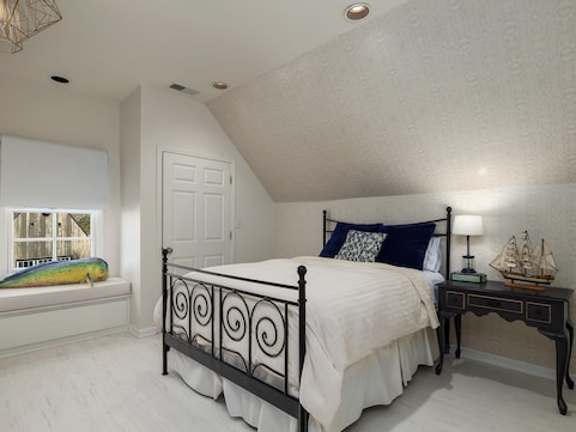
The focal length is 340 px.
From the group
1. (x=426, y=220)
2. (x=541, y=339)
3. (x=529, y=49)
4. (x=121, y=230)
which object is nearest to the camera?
(x=529, y=49)

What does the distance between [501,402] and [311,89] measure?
292 centimetres

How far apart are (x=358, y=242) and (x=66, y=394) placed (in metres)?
2.62

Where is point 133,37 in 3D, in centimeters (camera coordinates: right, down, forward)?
(-120, -140, 281)

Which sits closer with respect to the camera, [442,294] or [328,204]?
[442,294]

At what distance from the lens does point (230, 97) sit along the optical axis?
3882mm

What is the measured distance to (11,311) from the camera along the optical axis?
315 cm

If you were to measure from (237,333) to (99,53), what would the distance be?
2.67 metres

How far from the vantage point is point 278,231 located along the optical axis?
498 cm

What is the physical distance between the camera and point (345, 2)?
226cm

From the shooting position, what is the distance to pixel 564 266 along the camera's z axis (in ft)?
8.09

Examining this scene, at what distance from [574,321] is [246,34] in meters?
3.37

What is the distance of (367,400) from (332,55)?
8.46 ft

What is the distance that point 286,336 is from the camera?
5.67 feet

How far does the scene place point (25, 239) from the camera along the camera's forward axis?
3.70m

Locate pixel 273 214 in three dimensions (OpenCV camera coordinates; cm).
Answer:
(-20, -1, 505)

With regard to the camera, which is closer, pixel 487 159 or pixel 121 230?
pixel 487 159

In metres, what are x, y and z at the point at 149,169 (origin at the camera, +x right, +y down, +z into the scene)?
(-1.47, -0.49, 3.74)

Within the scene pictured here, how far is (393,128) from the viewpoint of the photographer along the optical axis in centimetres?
302

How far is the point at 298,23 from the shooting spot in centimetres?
251

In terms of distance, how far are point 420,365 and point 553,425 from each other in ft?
3.32

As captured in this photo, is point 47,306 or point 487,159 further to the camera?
point 47,306

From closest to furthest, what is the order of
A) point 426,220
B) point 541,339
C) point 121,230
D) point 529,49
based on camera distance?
point 529,49 → point 541,339 → point 426,220 → point 121,230
